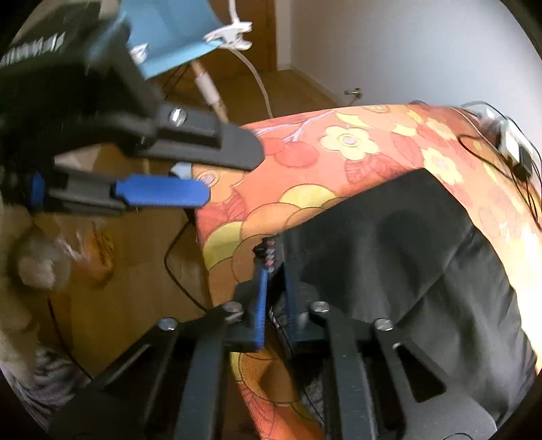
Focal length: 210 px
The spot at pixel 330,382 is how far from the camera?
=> 44 mm
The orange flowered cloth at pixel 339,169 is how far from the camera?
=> 183 mm
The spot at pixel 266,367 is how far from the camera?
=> 96 mm
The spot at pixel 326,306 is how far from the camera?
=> 78 mm
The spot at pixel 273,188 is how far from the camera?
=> 174 mm
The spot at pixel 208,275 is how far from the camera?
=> 132 mm
